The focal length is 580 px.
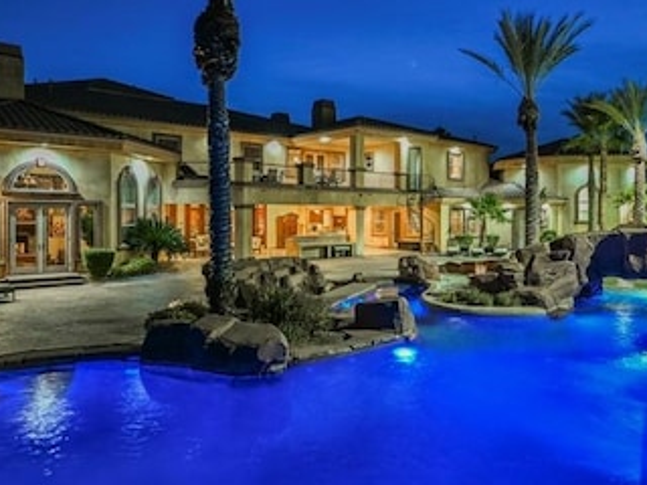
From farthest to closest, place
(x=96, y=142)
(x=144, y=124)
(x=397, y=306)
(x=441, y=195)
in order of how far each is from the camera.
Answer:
1. (x=441, y=195)
2. (x=144, y=124)
3. (x=96, y=142)
4. (x=397, y=306)

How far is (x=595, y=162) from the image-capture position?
3927cm

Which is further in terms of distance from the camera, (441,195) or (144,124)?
(441,195)

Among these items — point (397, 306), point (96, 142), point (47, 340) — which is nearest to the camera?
point (47, 340)

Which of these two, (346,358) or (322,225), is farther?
(322,225)

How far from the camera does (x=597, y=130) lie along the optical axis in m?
35.5

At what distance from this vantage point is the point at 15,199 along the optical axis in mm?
21392

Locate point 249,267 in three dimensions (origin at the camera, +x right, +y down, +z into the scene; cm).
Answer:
(-223, 73, 1786)

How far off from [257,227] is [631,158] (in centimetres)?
2408

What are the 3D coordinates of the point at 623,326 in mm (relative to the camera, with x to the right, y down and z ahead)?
(8824, 2431, 16683)

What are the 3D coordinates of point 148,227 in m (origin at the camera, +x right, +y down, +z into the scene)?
(-7.30, -0.69, 24.58)

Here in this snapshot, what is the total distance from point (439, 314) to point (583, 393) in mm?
7181

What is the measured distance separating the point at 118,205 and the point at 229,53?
12.4 metres

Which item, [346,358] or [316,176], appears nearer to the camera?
[346,358]

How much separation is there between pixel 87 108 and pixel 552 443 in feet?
87.9

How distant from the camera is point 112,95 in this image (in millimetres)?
33300

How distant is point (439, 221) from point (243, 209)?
1657 centimetres

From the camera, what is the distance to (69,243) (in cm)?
2321

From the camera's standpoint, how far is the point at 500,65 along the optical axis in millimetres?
27204

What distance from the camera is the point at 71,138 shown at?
21.6m

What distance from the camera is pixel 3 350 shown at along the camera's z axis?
37.3 ft

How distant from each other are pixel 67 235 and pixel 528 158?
20058mm

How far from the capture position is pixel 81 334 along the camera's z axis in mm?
13036
